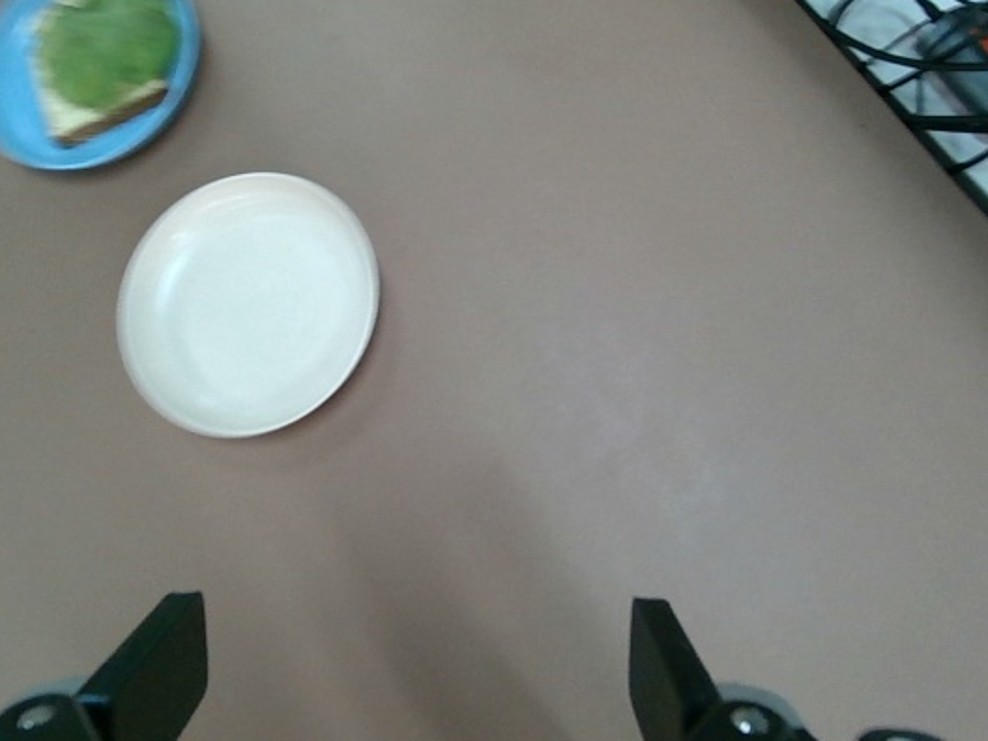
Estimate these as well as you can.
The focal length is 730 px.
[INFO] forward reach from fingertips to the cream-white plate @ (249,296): 0.39 metres
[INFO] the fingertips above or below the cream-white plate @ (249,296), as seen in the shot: below
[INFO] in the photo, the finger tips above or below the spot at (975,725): above
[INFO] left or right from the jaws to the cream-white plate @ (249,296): left
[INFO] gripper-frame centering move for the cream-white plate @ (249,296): 0.15 metres to the left; 0.06 metres up
